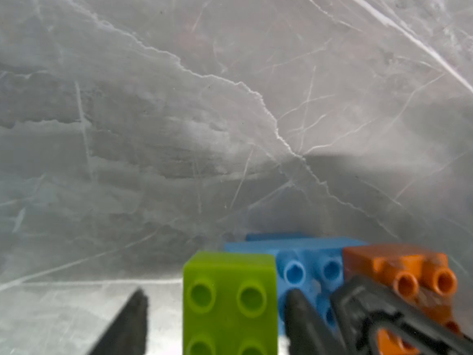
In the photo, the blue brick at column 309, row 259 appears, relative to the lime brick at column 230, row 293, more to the right.
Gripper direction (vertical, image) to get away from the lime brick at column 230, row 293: down.
